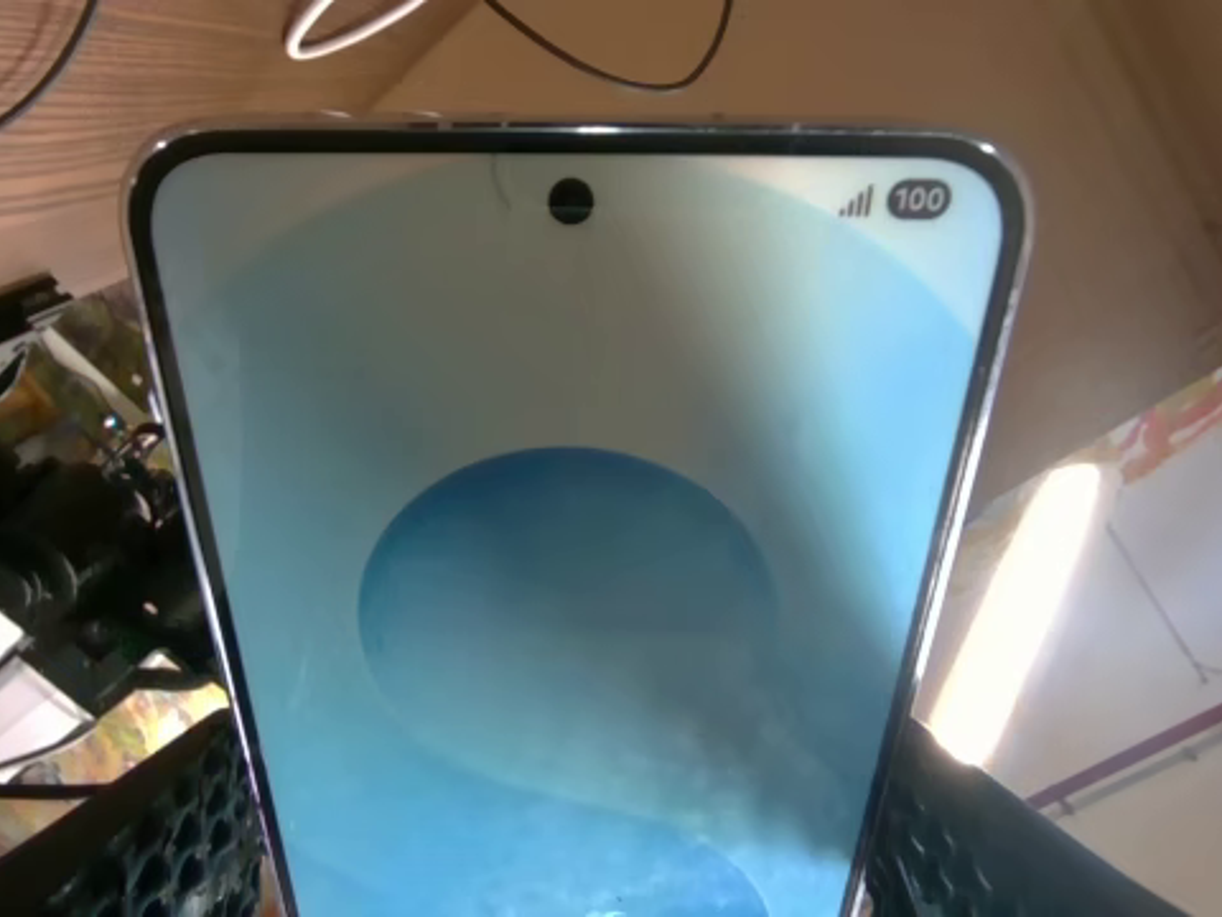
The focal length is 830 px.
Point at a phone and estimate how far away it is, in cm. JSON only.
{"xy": [574, 365], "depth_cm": 6.9}
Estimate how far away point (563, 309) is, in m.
0.067
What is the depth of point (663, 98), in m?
0.804
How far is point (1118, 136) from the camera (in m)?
0.761
